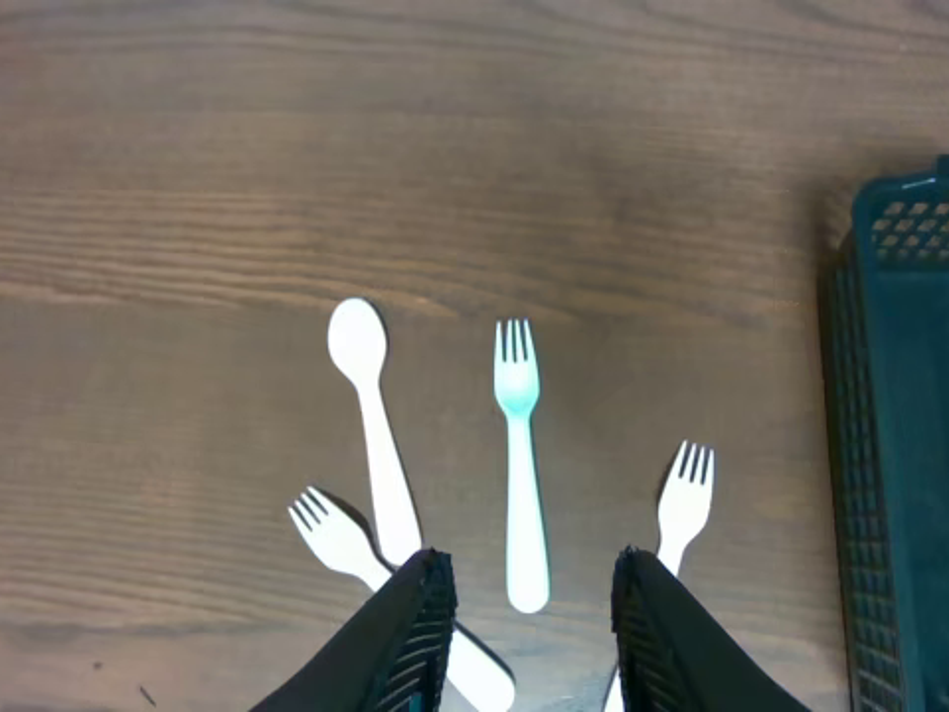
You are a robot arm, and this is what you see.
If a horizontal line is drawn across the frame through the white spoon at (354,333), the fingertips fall below it.
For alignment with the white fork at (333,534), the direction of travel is left.
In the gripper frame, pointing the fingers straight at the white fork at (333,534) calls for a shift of 4.2 inches left and 6.7 inches down.
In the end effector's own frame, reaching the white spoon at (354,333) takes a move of 4.0 inches left, 3.3 inches down and 11.1 inches forward.
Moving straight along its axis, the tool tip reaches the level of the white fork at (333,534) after 8.0 inches.
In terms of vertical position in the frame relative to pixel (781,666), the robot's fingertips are further up.
